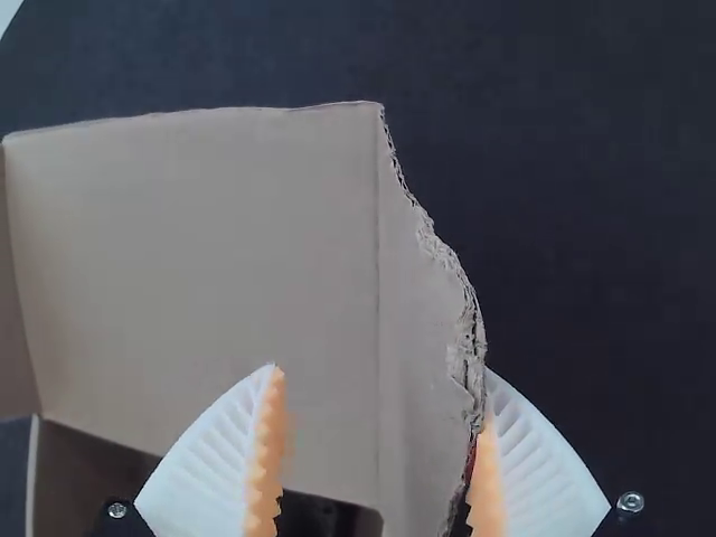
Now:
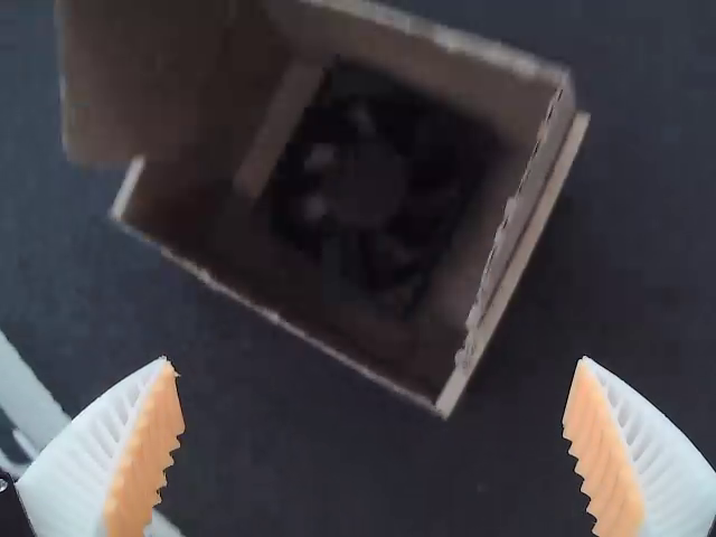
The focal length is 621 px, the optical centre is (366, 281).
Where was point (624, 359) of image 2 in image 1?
out of view
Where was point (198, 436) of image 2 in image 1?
out of view
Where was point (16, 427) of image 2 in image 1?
out of view
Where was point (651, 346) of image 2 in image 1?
out of view
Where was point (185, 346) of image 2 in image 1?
out of view
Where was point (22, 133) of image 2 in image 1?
out of view
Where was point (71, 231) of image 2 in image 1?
out of view
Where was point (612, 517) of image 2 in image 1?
on the gripper
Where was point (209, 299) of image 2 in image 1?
out of view
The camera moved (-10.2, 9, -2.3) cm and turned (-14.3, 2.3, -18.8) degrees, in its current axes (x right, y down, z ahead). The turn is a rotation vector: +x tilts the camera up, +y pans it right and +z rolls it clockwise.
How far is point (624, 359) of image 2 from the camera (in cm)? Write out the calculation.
In image 1: out of view, so can't triangulate
Estimated depth ≈ 29.7 cm
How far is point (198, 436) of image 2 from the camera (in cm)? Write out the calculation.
In image 1: out of view, so can't triangulate
Estimated depth ≈ 33.7 cm
